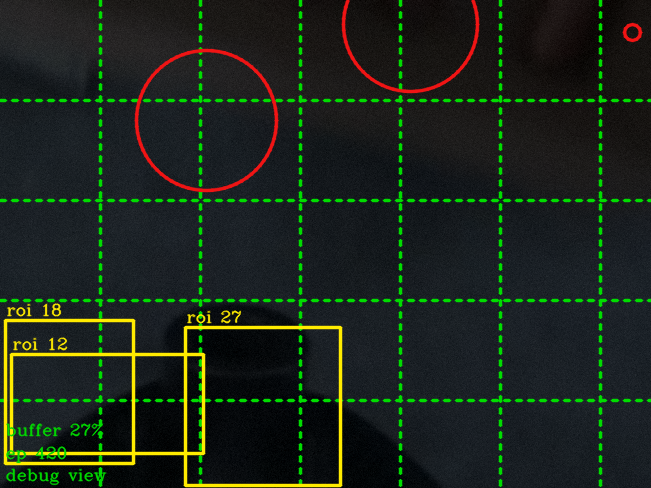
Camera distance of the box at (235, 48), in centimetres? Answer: 10 cm
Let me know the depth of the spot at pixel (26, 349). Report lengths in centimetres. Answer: 16 cm
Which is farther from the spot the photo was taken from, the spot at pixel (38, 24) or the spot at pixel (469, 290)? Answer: the spot at pixel (469, 290)
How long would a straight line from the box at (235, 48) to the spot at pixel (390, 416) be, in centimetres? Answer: 9 cm
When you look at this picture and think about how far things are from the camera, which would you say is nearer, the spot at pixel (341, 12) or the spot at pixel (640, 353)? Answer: the spot at pixel (341, 12)
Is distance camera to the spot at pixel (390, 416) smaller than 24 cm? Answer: yes
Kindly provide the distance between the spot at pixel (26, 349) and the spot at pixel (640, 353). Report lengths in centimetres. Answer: 11 cm
